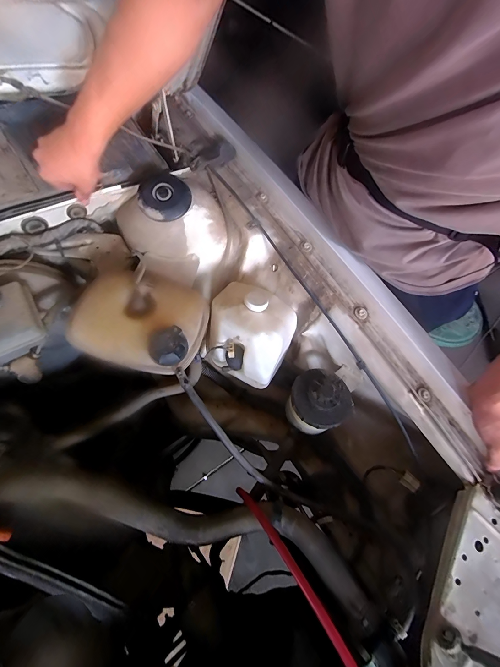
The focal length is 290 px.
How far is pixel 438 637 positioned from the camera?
0.346 metres

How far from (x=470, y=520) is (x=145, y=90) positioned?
0.746m

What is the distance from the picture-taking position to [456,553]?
40.2 cm

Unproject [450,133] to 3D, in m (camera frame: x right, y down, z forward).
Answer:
(0.179, -0.179, 0.261)

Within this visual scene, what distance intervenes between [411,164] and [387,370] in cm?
31.2

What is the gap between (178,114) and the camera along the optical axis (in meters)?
0.736

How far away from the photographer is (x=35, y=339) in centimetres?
43.0

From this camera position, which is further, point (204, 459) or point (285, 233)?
point (204, 459)

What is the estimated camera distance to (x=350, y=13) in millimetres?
253

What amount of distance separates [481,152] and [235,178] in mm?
488

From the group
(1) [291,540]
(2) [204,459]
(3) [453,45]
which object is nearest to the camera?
(3) [453,45]

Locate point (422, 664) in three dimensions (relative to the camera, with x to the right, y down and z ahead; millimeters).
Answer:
(204, 390, 344)

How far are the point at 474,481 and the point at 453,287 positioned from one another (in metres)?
0.297

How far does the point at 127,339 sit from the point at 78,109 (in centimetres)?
31.6

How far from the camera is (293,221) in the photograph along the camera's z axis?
1.908 ft

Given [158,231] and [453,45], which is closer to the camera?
[453,45]

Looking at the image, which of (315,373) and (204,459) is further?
(204,459)

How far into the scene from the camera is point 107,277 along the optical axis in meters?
0.492

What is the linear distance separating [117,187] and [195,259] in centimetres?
21.5

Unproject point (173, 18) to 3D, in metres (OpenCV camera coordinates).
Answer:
(-0.084, -0.346, 0.321)

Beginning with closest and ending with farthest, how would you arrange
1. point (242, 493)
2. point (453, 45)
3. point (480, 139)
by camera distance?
point (453, 45) → point (480, 139) → point (242, 493)

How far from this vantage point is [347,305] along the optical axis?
527 mm

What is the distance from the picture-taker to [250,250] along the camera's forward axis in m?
0.585
